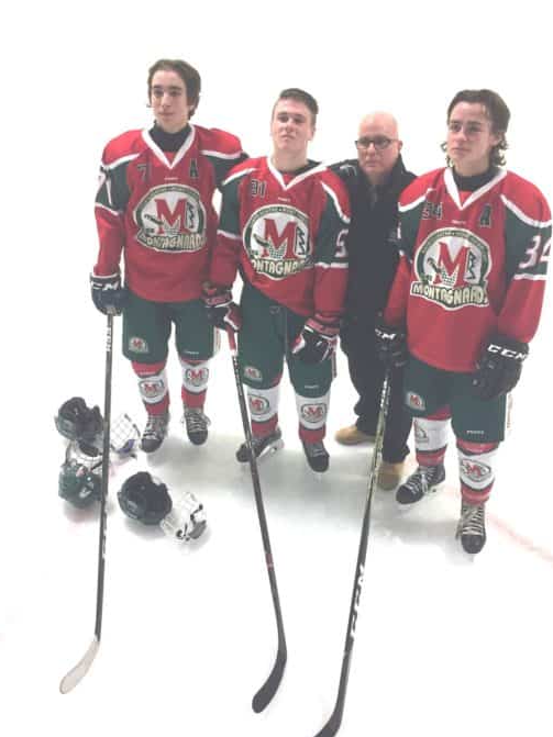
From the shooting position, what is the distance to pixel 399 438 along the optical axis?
203 cm

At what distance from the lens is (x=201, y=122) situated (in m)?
4.31

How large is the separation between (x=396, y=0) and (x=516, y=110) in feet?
5.57

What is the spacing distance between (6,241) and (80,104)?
1.68 meters

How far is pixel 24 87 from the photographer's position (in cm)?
509

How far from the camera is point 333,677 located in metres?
1.46

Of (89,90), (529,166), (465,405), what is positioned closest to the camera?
(465,405)

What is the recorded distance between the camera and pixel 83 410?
212 cm

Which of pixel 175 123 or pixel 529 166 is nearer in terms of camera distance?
pixel 175 123

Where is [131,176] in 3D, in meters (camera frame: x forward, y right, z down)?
(1.82, -0.40, -0.54)

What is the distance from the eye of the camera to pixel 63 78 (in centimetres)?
507

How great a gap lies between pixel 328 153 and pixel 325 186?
252 cm

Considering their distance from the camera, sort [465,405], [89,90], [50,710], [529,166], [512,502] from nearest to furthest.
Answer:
[50,710]
[465,405]
[512,502]
[529,166]
[89,90]

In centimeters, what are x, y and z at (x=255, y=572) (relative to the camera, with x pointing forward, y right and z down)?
(173, -6, 55)

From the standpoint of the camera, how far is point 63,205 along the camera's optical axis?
161 inches

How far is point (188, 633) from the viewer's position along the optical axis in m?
1.56

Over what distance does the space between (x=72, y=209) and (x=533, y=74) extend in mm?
3312

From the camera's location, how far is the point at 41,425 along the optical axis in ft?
7.56

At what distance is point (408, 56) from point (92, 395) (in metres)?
3.65

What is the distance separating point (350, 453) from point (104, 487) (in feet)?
2.88

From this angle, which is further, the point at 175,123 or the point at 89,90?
the point at 89,90

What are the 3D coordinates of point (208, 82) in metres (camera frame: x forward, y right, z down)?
(4.57, -0.48, -2.01)

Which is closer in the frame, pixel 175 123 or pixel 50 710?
pixel 50 710
